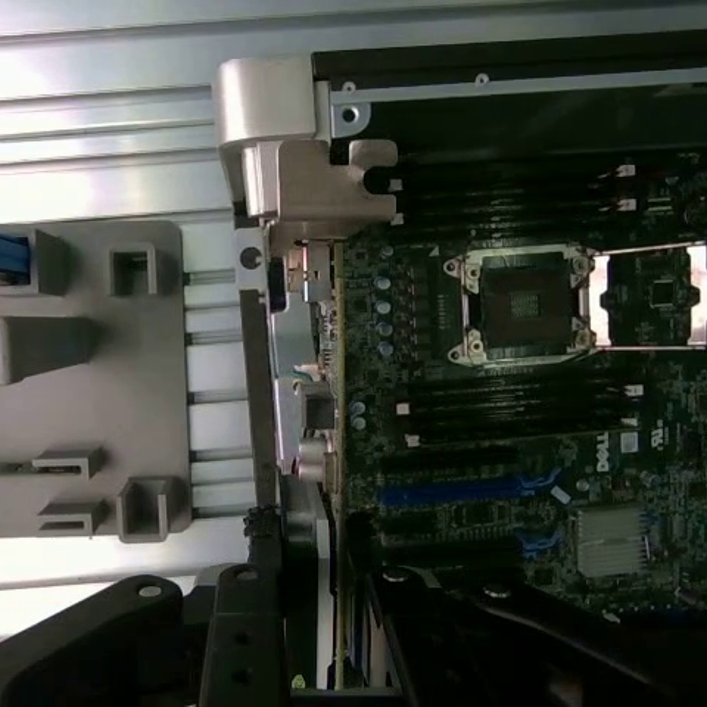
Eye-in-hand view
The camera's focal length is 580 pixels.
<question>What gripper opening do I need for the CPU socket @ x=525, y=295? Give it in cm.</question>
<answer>It's about 8.0 cm across.</answer>
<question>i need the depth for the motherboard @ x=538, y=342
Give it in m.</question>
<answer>About 0.370 m from the camera.</answer>
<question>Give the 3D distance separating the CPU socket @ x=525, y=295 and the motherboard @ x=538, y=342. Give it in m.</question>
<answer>Roughly 0.032 m in a straight line.</answer>
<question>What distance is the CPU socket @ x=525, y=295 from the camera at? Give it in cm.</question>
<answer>The camera is 36.7 cm from the CPU socket @ x=525, y=295.</answer>
